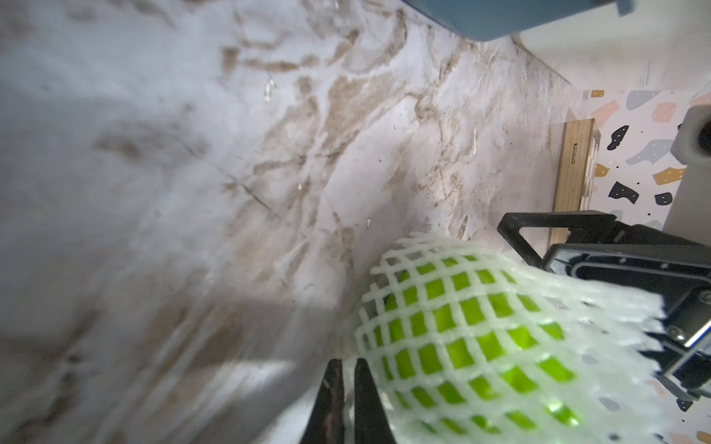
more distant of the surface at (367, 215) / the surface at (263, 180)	surface at (367, 215)
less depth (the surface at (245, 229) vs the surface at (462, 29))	surface at (245, 229)
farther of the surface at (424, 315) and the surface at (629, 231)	surface at (629, 231)
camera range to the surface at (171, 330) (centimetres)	6
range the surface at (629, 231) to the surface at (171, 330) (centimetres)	26
